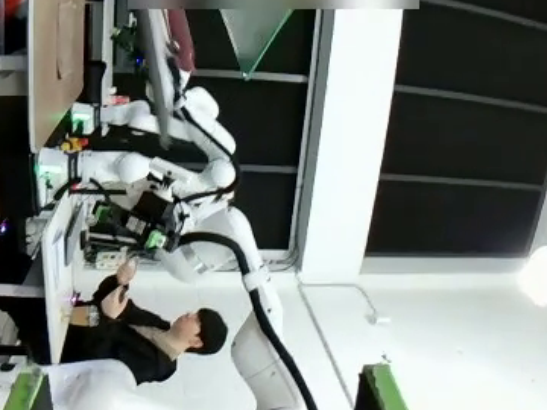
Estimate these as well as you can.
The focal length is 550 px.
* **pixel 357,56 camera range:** 4.60 m.
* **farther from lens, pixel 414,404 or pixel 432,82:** Pixel 432,82.
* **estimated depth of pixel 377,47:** 4.59 m.
